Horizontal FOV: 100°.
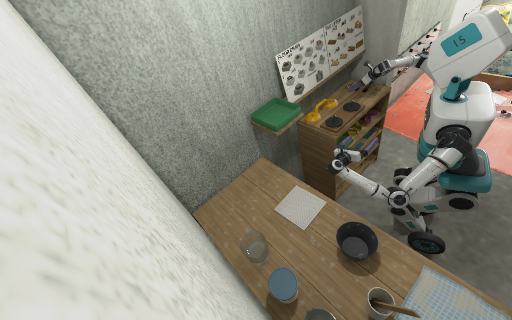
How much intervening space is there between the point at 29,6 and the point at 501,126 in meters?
3.454

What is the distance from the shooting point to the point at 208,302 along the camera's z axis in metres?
0.181

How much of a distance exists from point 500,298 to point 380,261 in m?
1.125

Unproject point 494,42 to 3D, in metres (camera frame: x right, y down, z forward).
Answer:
(0.851, -0.419, 0.768)

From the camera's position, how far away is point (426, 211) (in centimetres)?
130.6

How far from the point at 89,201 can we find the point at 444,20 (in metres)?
4.088

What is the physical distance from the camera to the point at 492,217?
1.607 meters

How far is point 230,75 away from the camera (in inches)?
44.18

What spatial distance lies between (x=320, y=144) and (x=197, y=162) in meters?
0.895

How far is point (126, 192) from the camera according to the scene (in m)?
0.203

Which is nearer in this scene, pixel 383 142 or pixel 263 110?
pixel 263 110

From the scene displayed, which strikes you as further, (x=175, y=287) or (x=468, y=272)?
(x=468, y=272)

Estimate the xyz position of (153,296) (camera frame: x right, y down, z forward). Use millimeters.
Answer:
(-47, 63, 99)

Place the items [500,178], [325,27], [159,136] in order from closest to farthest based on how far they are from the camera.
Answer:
[159,136], [325,27], [500,178]

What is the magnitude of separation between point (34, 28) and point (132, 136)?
0.432 meters

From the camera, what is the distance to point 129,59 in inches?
32.21

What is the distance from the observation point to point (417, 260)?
856 mm

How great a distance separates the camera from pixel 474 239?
5.044 ft

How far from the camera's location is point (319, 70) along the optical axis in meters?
1.424

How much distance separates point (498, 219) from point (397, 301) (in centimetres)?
151.0

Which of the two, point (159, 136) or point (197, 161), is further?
point (197, 161)

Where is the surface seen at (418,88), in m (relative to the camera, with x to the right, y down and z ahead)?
(2.176, -0.957, 2.881)

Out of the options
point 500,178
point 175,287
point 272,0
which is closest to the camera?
point 175,287
